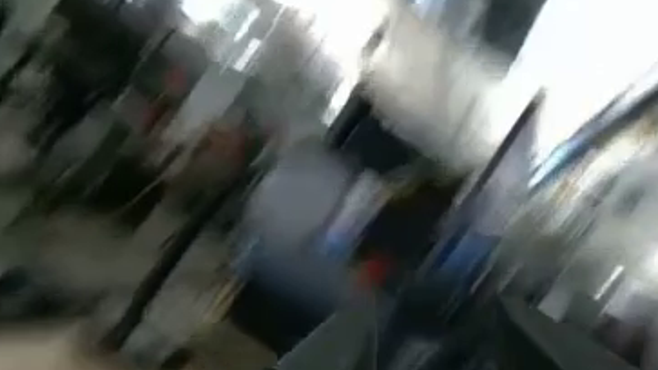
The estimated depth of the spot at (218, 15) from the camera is 3.52 metres.
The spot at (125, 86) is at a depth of 3.53 metres.
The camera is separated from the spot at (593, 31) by 3.27 metres.
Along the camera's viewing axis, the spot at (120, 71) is 3.53 metres out.
